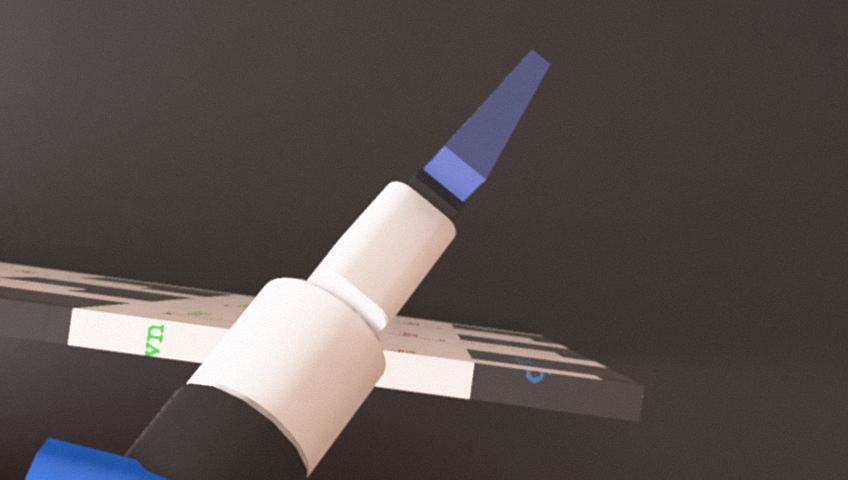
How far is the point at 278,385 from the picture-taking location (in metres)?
0.77

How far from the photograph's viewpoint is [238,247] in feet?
6.71

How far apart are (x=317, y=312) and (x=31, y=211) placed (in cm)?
130.7

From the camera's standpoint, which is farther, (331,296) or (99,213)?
(99,213)

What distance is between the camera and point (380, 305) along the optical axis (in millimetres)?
790

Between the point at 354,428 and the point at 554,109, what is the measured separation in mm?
389

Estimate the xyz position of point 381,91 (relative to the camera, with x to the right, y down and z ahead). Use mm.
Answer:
(-44, -154, 2047)

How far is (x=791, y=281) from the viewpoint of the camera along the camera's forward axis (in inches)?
80.42

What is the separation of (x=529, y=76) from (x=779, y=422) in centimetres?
125.6

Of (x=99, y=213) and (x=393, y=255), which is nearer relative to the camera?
(x=393, y=255)

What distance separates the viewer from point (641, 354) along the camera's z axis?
2.04m

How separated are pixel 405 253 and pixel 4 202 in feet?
4.31

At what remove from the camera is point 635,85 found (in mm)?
2047

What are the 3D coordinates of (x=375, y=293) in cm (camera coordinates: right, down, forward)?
(-1.9, 2.1, 79.1)

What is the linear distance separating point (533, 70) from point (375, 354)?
149 millimetres

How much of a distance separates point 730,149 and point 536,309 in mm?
260

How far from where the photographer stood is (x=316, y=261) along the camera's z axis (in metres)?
2.04

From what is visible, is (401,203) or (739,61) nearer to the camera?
(401,203)

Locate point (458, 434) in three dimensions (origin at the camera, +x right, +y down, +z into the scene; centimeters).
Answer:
(3.6, 20.1, 204.0)

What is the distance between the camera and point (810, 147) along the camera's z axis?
2.04m

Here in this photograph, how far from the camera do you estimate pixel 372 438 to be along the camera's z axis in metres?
2.04
